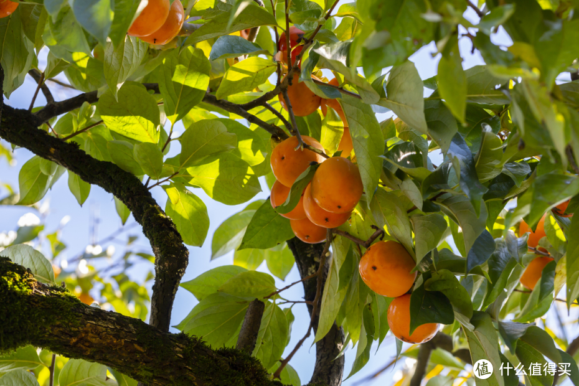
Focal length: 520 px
How wide must the gripper open to fit around the persimmon at x=388, y=269? Reply in plain English.
=> The persimmon at x=388, y=269 measures 2.9 in across.
What's the depth to the persimmon at x=388, y=269? Reply in plain English.
=> Looking through the camera, the persimmon at x=388, y=269 is about 25.3 in away.
Depth of the green leaf at x=365, y=141 from the viewer? Reply in plain English.
=> Seen from the camera, the green leaf at x=365, y=141 lies at a depth of 23.5 in.
how far the persimmon at x=388, y=269 from the green leaf at x=365, y=141
Reply in plain English.
=> The estimated distance from the green leaf at x=365, y=141 to the persimmon at x=388, y=269 is 6.5 in.
